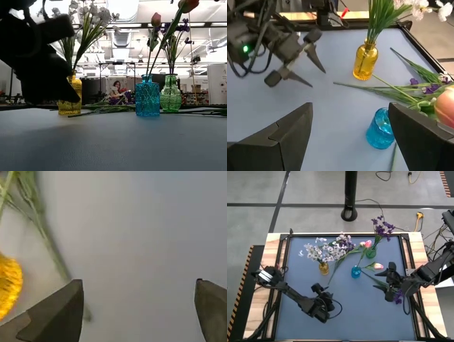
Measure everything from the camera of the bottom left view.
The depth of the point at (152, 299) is 16cm.
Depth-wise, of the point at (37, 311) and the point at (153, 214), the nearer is the point at (37, 311).
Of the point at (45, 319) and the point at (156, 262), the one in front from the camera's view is the point at (45, 319).
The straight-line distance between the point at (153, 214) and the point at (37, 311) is 13cm.
